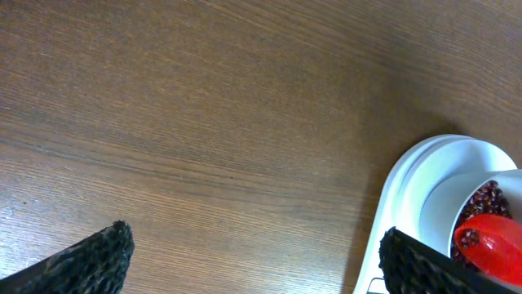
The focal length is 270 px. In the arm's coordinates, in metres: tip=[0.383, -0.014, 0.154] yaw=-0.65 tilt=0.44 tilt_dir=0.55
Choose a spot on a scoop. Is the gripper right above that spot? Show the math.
Scoop: at (495, 254)
Going straight down, the gripper lands at: (231, 174)
Gap right in the image: about 0.216 m
Gap up in the image: about -0.061 m
Image right, in the arm's axes = (cos(yaw), sin(yaw)) = (cos(-0.65), sin(-0.65)) = (0.796, -0.605)
Image up, in the arm's axes = (-sin(yaw), cos(yaw)) = (0.605, 0.796)
Move = gap right * image right + gap up * image up = 0.216 * (0.796, -0.605) + (-0.061) * (0.605, 0.796) = (0.135, -0.179) m
Goal = tip + move = (0.383, -0.014) + (0.135, -0.179) = (0.518, -0.193) m
Length of the move = sqrt(0.135^2 + (-0.179)^2) = 0.224 m
Lined up (within 0.02 m)? 0.224 >= 0.02, so no
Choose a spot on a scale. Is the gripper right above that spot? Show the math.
Scale: at (449, 155)
Going straight down, the gripper lands at: (231, 174)
Gap right in the image: about 0.205 m
Gap up in the image: about 0.021 m
Image right, in the arm's axes = (cos(yaw), sin(yaw)) = (cos(-0.65), sin(-0.65)) = (0.796, -0.605)
Image up, in the arm's axes = (-sin(yaw), cos(yaw)) = (0.605, 0.796)
Move = gap right * image right + gap up * image up = 0.205 * (0.796, -0.605) + 0.021 * (0.605, 0.796) = (0.176, -0.107) m
Goal = tip + move = (0.383, -0.014) + (0.176, -0.107) = (0.559, -0.121) m
Length of the move = sqrt(0.176^2 + (-0.107)^2) = 0.206 m
Lined up (within 0.02 m)? 0.206 >= 0.02, so no
